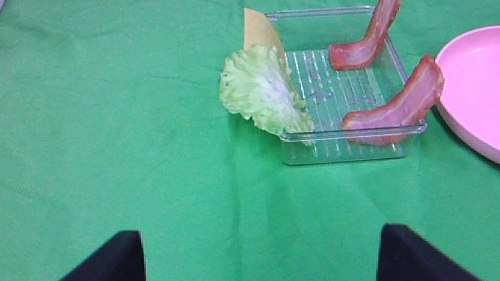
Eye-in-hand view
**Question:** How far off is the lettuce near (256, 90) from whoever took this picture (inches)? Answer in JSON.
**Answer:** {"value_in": 17.1}

